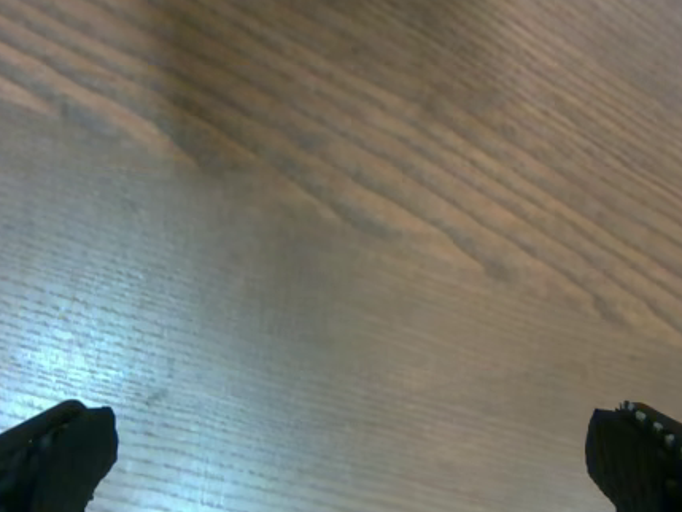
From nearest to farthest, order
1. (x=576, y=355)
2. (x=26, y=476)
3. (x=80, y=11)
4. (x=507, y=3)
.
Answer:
(x=26, y=476) < (x=80, y=11) < (x=507, y=3) < (x=576, y=355)

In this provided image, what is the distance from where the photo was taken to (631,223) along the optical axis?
0.310 meters

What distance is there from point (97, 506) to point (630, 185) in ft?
1.107

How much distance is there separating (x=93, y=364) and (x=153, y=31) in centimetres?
15.1

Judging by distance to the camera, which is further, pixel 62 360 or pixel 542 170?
pixel 542 170

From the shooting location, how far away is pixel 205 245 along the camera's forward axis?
0.243 metres

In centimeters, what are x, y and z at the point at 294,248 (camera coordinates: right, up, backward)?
(-2.2, 0.4, -25.5)

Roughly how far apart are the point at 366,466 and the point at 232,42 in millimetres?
227

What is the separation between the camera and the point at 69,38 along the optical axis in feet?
0.704

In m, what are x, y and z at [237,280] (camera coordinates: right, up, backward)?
(-0.049, -0.012, -0.249)

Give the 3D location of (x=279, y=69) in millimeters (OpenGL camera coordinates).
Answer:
(-29, 87, -239)

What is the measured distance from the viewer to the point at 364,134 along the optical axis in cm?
25.5

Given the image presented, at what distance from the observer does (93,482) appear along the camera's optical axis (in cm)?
9.6

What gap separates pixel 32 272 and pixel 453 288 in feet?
0.667

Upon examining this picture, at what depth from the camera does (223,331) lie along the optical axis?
0.251m

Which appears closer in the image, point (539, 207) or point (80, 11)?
point (80, 11)

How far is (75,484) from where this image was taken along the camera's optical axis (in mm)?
89

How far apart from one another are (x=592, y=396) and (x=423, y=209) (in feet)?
0.559

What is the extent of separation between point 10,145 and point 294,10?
13.6 cm

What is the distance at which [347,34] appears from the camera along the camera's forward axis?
0.245m

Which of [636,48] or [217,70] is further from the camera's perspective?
[636,48]

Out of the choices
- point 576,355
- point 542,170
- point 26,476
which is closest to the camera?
point 26,476

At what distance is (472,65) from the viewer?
26.6cm
